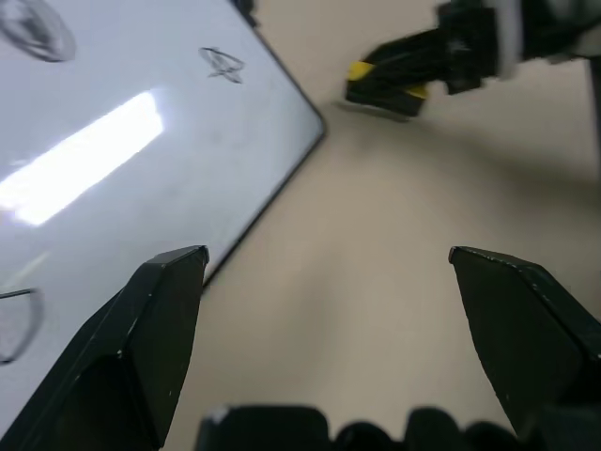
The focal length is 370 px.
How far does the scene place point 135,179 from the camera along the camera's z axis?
0.184m

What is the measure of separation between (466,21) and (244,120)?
0.159m

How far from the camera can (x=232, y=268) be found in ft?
0.679

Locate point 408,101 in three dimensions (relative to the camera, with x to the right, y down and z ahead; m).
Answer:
(0.086, -0.101, 0.293)

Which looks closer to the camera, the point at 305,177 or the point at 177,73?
the point at 177,73

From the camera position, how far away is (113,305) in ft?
0.217

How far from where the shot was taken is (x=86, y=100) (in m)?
0.178

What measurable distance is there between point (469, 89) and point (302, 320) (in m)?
0.212

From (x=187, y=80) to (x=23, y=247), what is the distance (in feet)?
0.417

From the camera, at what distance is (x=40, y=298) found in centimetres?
14.7

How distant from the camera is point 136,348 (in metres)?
0.062

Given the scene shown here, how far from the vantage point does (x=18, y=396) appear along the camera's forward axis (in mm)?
135

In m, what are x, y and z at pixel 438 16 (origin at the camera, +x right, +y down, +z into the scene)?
(0.095, -0.146, 0.253)

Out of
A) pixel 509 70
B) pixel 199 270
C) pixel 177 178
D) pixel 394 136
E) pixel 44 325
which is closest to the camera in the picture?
pixel 199 270

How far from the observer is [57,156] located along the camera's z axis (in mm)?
164

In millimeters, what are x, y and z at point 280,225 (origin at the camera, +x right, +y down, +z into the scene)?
(-12, -1, 233)

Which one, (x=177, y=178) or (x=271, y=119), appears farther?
(x=271, y=119)

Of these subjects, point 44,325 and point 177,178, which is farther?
point 177,178

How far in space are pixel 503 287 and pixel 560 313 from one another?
0.048 feet

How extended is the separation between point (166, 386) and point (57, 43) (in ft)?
0.599

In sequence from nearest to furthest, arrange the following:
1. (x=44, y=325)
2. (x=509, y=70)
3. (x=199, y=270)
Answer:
(x=199, y=270) → (x=44, y=325) → (x=509, y=70)

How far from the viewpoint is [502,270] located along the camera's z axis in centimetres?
8.0

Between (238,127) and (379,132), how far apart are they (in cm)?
13.0
